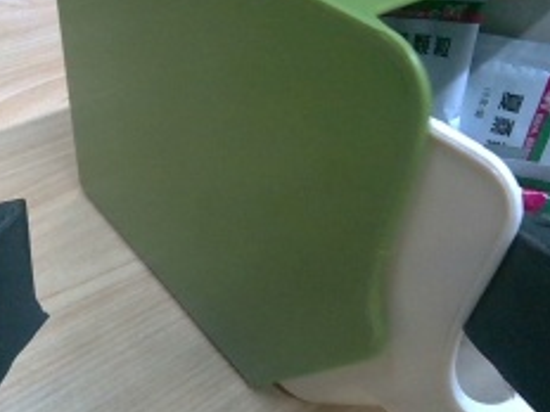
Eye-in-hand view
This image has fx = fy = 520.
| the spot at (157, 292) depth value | 0.193 m |
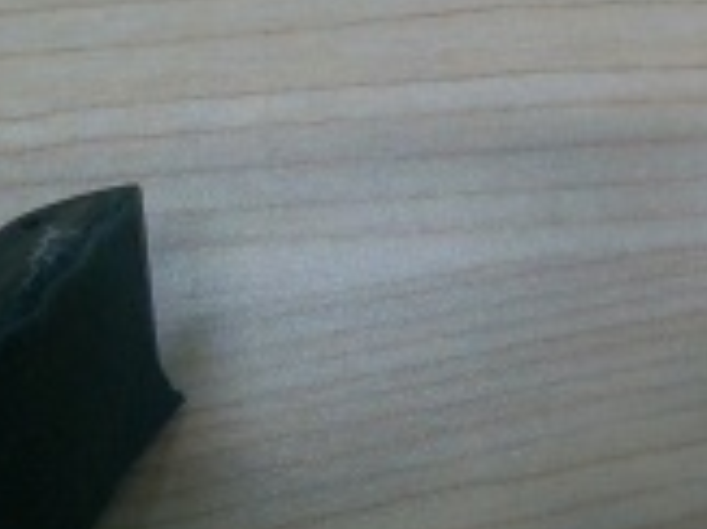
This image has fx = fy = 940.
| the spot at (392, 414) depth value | 0.100 m |
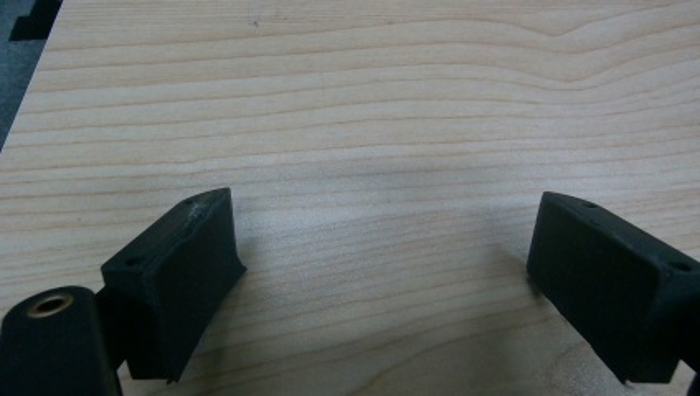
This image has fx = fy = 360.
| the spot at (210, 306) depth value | 0.079 m |
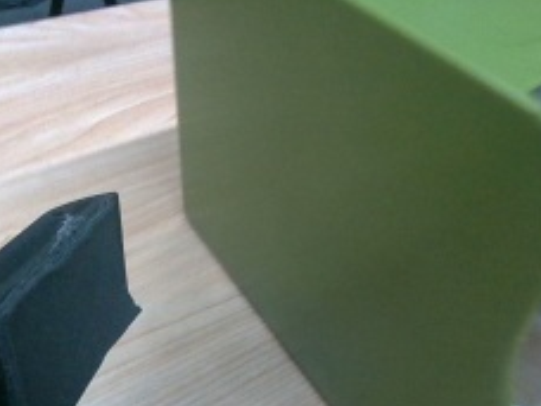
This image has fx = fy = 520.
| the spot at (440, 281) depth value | 0.101 m |
